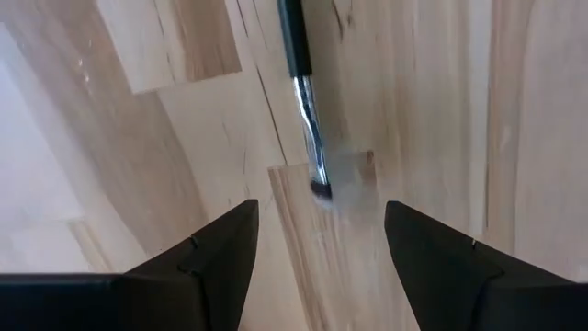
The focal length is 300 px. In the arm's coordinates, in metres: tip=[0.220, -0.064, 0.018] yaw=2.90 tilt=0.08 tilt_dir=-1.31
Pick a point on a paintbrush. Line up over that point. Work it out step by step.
Paintbrush: pixel (305, 101)
Where the gripper would land: (321, 198)
Offset right in the image ≈ -0.006 m
Offset up in the image ≈ 0.042 m
Image right, in the arm's axes = (cos(yaw), sin(yaw)) = (cos(2.90), sin(2.90)) = (-0.971, 0.239)
Image up, in the arm's axes = (-sin(yaw), cos(yaw)) = (-0.239, -0.971)
Move = offset right × image right + offset up × image up = -0.006 × (-0.971, 0.239) + 0.042 × (-0.239, -0.971) = (-0.004, -0.042) m
New position = tip + move = (0.220, -0.064) + (-0.004, -0.042) = (0.216, -0.106) m
Distance to move = √((-0.004)² + (-0.042)²) = 0.042 m
Lined up before the move (within 0.02 m)? 0.042 ≥ 0.02, so no
